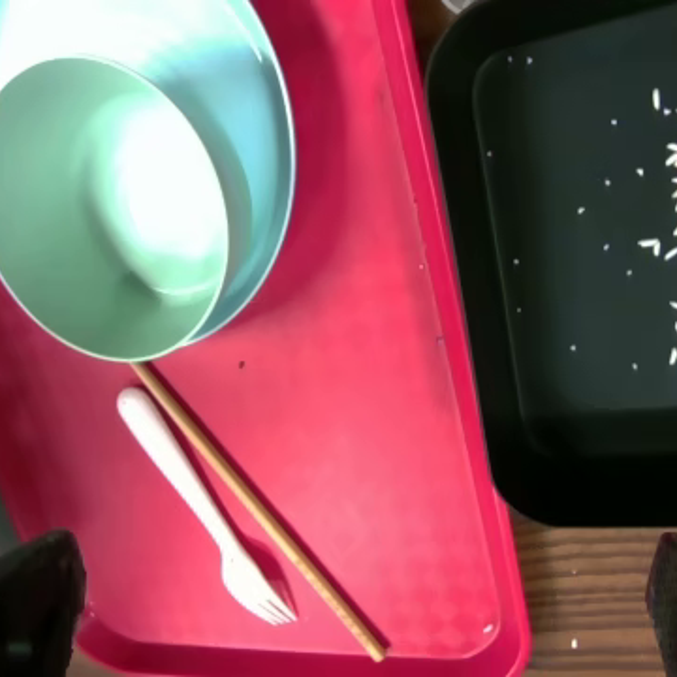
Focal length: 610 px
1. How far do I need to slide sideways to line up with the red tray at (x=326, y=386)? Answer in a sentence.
The lateral move that lines the hand up with the red tray at (x=326, y=386) is 1.9 cm to the left.
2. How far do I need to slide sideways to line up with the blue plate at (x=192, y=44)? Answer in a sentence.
The lateral move that lines the hand up with the blue plate at (x=192, y=44) is 7.2 cm to the left.
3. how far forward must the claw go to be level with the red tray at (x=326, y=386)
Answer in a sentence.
To be level with the red tray at (x=326, y=386), the gripper must still advance 18.0 cm.
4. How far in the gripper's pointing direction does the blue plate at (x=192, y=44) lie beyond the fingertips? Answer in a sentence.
The gripper's remaining advance to be level with the blue plate at (x=192, y=44) is 20.5 cm.
